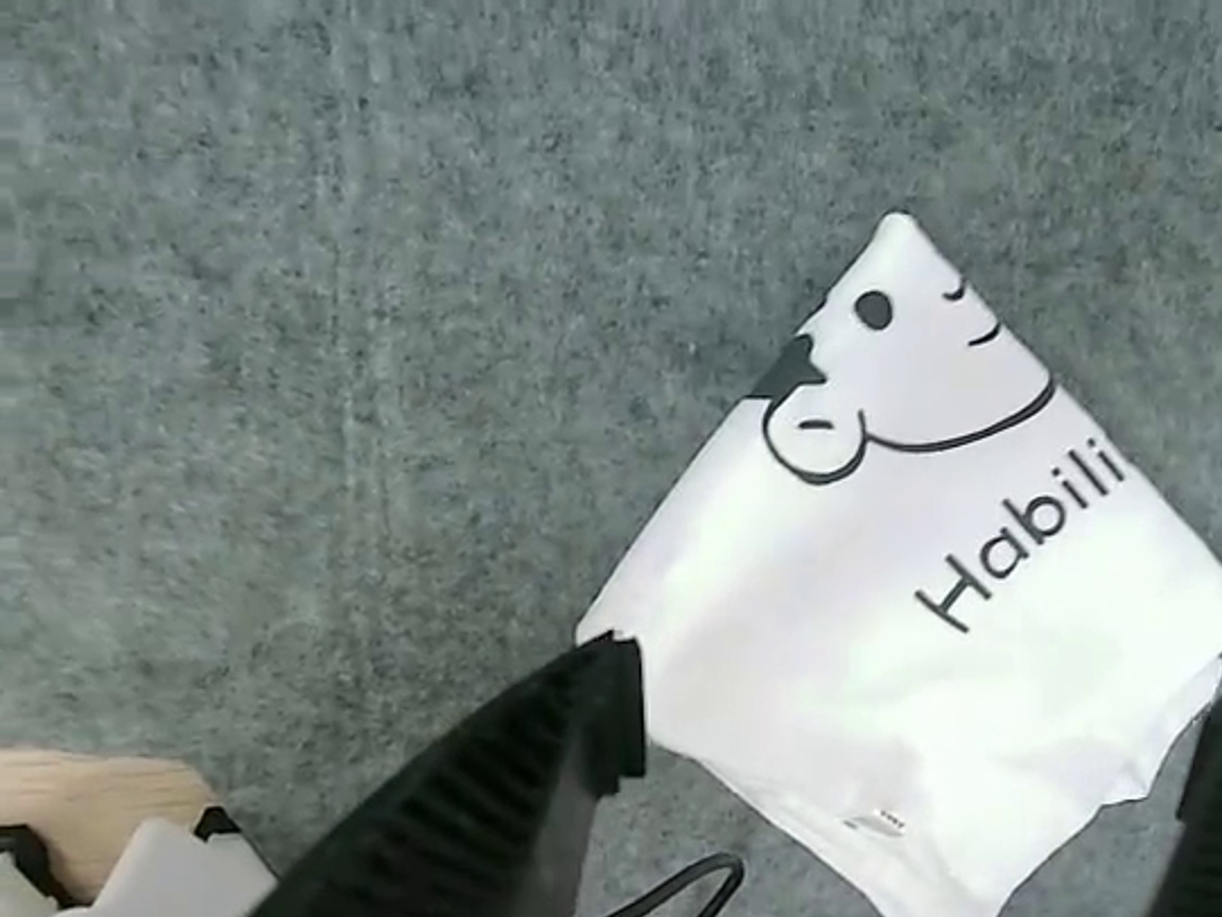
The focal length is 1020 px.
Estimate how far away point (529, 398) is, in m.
0.27
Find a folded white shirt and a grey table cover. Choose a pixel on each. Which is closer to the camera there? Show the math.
Folded white shirt: at (997, 676), depth ≈ 29.3 cm
Grey table cover: at (339, 272), depth ≈ 24.9 cm
Compare the depths: 24.9 < 29.3
Closer to the camera: grey table cover
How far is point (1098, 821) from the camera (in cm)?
34.0
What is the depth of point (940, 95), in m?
0.27
